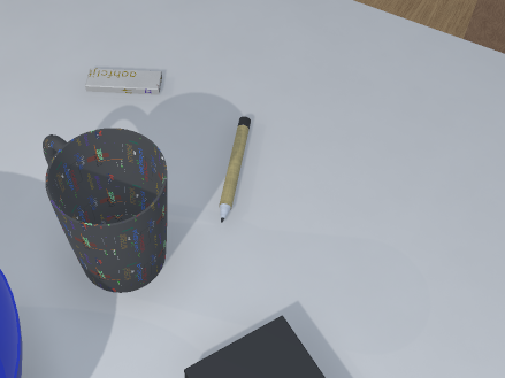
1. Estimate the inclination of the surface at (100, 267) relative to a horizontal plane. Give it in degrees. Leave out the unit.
85
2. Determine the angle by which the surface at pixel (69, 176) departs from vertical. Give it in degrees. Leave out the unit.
3
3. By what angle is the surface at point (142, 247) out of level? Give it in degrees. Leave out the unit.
86
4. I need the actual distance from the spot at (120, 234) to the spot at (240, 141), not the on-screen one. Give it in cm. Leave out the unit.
18.5
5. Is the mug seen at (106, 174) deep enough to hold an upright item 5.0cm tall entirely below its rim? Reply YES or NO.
YES
